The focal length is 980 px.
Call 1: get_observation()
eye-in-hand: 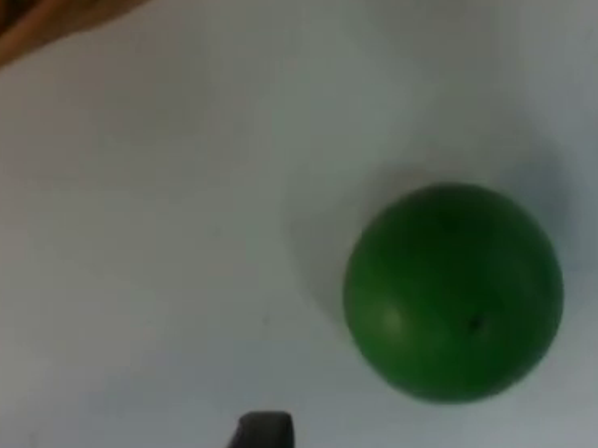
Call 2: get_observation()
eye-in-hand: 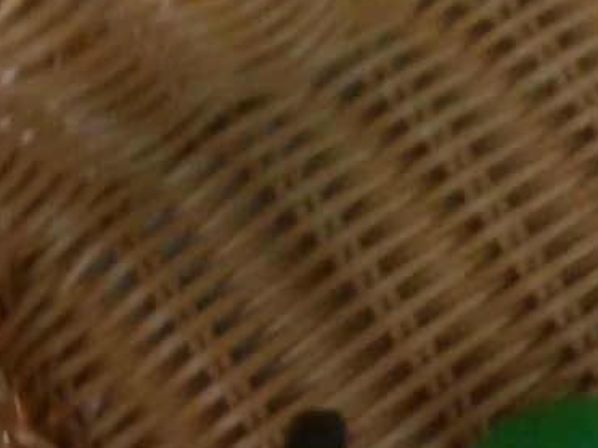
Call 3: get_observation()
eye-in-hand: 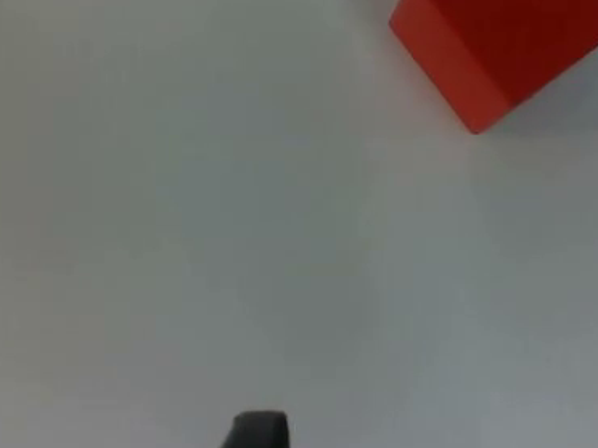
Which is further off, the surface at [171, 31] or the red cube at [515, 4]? the surface at [171, 31]
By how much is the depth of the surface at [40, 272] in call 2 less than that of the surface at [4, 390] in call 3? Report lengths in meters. 0.132 m
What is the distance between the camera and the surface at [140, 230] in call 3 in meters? 0.314 m
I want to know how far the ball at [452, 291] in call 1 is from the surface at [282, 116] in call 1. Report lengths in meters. 0.061 m
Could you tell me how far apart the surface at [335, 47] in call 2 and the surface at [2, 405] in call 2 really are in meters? 0.085 m
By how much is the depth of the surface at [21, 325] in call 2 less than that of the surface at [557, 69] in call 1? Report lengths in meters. 0.048 m
